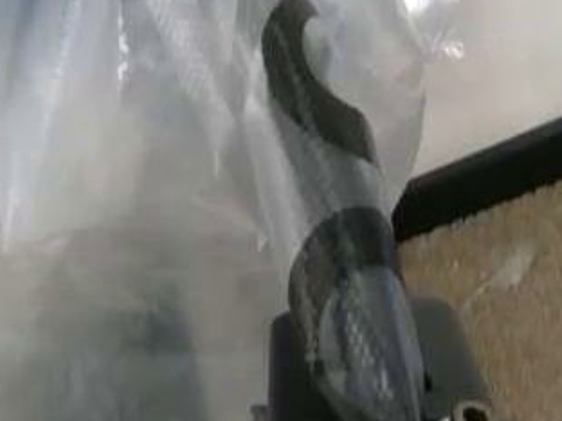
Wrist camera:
Q: Which is nearer in depth, pixel x=449, y=270 or pixel x=519, y=376?
A: Pixel x=519, y=376.
Q: Give an estimate of the distance between pixel x=449, y=270 and pixel x=535, y=6. Use millimeters.
A: 176 millimeters.
Q: Which one's further back, pixel x=458, y=250 or pixel x=535, y=6?
A: Pixel x=458, y=250.
Q: How far does pixel x=530, y=254 lie from the point of view of this shot (millimeters)?
A: 501 millimeters.
Q: What's the as-the-crow-flies distance from pixel x=458, y=250 to pixel x=530, y=254 (millimeters)?
A: 61 millimeters.
